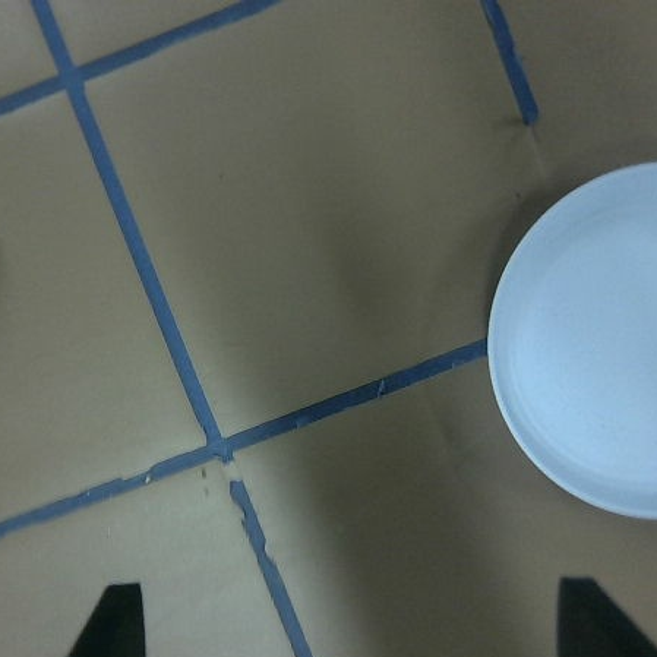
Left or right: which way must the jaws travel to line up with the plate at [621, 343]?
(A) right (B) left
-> (A) right
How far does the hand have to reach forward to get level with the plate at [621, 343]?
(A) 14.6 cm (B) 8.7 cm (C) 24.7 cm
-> (C) 24.7 cm
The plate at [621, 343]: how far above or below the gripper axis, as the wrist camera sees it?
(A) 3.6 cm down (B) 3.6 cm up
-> (B) 3.6 cm up
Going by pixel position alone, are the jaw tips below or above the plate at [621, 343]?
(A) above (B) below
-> (B) below
